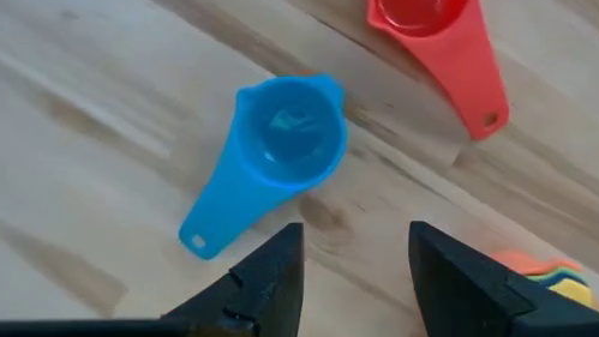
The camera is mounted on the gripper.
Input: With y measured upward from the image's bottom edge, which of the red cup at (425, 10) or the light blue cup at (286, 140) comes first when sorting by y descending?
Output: The red cup.
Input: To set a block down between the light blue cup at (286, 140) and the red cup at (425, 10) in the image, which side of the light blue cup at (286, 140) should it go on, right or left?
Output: Right.
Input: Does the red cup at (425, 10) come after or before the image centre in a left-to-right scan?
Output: After.
